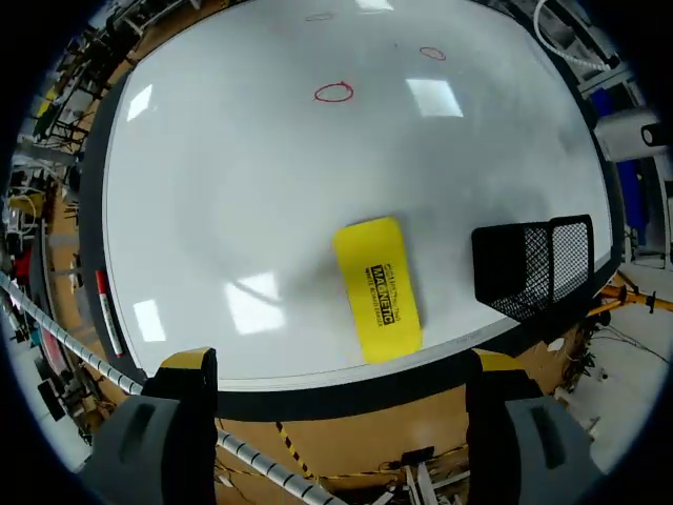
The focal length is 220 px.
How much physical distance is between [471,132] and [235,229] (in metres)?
0.253

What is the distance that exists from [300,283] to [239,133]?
156mm

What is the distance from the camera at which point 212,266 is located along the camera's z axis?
18.2cm

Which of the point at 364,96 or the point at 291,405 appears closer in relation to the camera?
the point at 364,96

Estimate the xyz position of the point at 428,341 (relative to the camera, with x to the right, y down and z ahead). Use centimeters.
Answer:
(8.2, 8.0, 18.9)

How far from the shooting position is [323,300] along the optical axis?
185mm

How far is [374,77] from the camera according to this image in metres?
0.170

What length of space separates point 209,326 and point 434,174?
10.26 inches

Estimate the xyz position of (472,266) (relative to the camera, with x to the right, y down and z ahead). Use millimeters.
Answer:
(123, 9, 184)

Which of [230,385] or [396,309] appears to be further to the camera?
[230,385]

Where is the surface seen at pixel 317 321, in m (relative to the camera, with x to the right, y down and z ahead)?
(-0.022, 0.055, 0.186)

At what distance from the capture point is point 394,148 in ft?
0.578

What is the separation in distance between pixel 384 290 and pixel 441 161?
13.0 centimetres

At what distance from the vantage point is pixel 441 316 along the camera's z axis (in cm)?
18.7

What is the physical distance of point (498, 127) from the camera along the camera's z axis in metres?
0.173

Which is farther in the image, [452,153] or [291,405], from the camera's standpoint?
[291,405]

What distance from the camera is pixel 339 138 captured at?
17.5cm

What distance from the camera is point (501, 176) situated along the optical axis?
0.178 meters

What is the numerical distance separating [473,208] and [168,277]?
316mm

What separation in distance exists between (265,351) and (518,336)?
287 mm

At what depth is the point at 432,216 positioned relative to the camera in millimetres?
180
